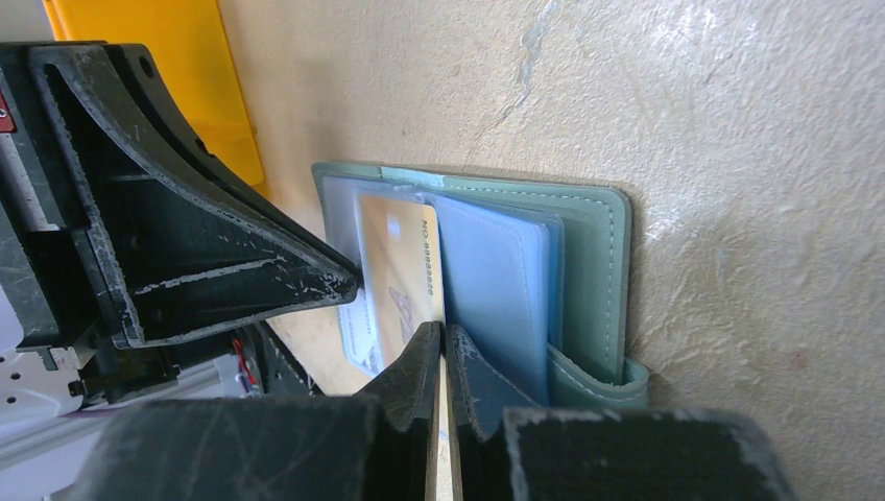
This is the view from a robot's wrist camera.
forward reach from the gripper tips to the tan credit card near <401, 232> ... 3.2 centimetres
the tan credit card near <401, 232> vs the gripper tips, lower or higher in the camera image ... higher
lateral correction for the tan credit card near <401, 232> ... 1.5 centimetres left
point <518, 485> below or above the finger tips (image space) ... below
